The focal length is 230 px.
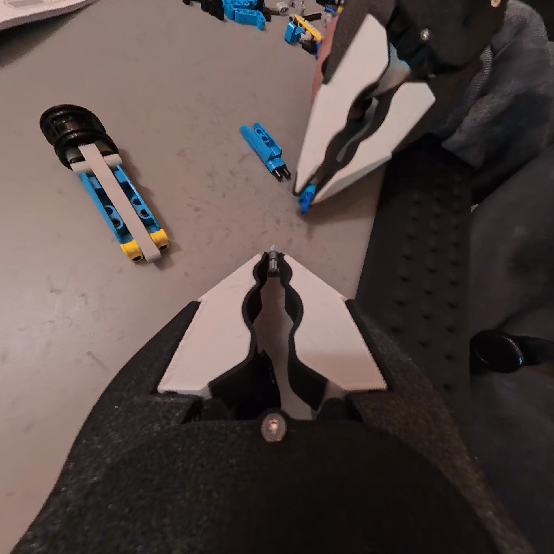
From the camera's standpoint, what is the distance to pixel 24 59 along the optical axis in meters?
0.159

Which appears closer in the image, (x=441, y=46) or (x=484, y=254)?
(x=441, y=46)

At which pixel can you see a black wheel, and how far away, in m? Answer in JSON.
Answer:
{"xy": [71, 130], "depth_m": 0.124}

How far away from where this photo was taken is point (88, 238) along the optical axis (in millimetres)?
138

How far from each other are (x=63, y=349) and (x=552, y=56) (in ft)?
1.473

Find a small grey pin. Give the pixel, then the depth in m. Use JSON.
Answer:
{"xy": [272, 260], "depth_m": 0.147}

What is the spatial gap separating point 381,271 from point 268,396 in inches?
4.83

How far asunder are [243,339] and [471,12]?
0.219 meters

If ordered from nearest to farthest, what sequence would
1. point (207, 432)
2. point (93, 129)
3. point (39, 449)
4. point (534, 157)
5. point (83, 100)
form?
point (207, 432) → point (39, 449) → point (93, 129) → point (83, 100) → point (534, 157)

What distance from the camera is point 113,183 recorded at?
129mm

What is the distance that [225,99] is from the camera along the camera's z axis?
20.8 centimetres

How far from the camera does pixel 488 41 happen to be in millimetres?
140

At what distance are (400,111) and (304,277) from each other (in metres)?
0.133

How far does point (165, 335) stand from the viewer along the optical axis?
79mm

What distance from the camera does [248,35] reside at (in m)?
0.247

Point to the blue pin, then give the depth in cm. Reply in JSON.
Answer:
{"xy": [307, 199], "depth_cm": 16.1}

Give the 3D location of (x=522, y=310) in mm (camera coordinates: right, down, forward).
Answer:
(238, 32, 225)

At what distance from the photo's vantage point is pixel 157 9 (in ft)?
0.706

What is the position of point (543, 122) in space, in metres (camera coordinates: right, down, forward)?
(0.267, -0.155, 0.233)

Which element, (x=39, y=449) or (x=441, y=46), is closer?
(x=39, y=449)
